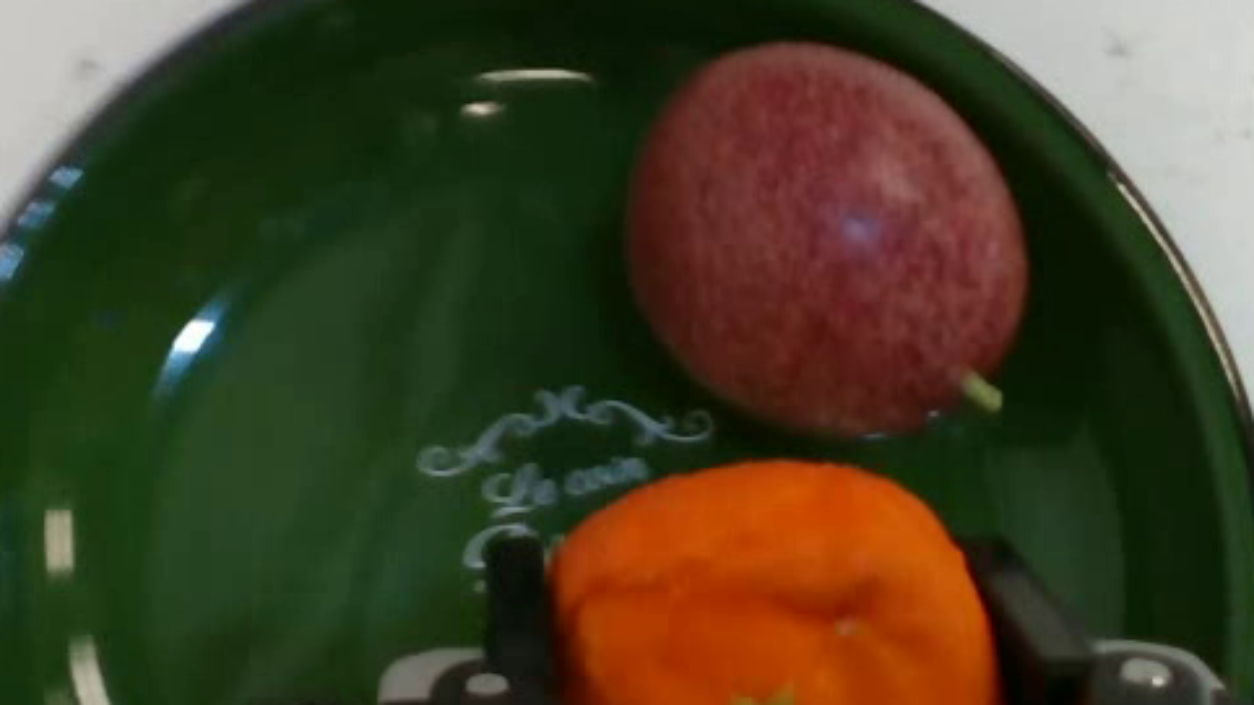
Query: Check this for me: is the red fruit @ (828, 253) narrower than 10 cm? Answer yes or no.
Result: yes
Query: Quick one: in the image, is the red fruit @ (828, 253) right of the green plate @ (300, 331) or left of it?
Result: right
